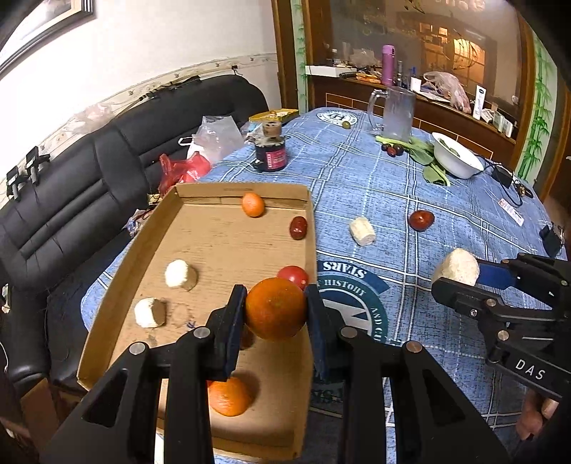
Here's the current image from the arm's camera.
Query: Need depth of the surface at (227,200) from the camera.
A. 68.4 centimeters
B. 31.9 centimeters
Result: B
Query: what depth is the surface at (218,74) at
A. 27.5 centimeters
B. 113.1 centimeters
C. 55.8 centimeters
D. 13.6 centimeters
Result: B
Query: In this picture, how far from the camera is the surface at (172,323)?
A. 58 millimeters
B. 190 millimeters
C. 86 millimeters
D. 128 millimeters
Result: B
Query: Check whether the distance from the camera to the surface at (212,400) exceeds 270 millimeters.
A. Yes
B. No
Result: B
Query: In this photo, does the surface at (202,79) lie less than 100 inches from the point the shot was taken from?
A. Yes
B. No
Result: A
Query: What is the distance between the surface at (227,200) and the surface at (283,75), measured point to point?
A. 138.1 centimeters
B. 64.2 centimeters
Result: A
